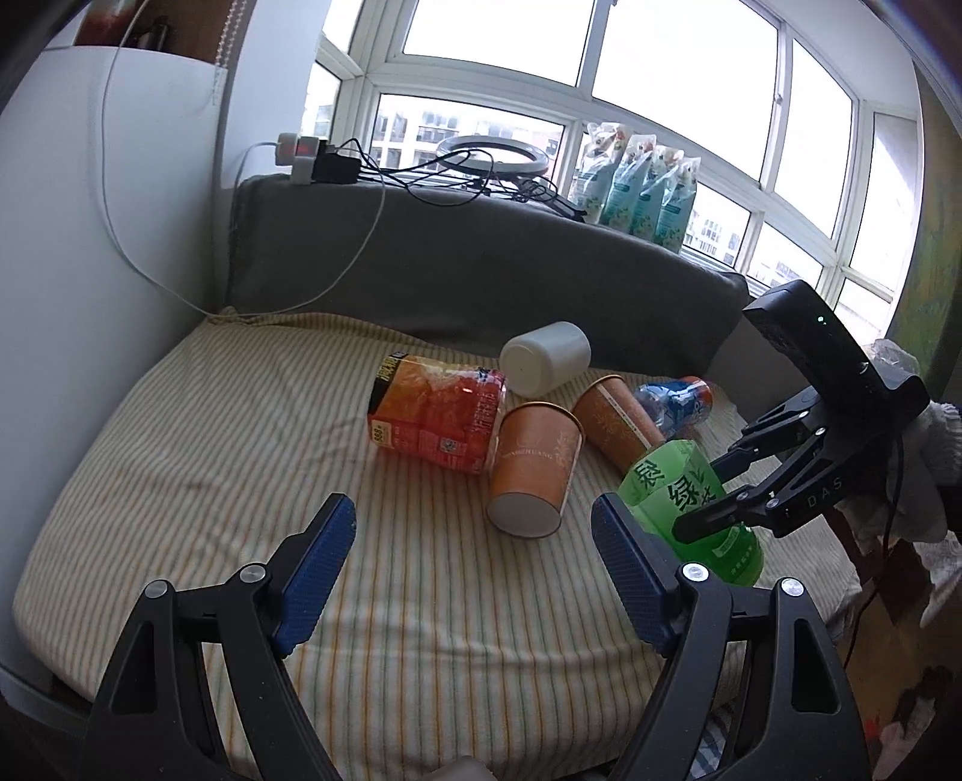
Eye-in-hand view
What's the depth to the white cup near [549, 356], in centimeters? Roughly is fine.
37 cm.
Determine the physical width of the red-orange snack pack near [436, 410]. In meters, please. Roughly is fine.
0.09 m.
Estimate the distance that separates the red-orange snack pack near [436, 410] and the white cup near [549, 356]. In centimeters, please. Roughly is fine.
16 cm.
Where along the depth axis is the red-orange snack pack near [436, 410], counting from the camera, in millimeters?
256 mm.
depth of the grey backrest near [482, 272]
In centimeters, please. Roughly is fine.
47 cm.
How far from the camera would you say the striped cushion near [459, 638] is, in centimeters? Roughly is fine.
18 cm.
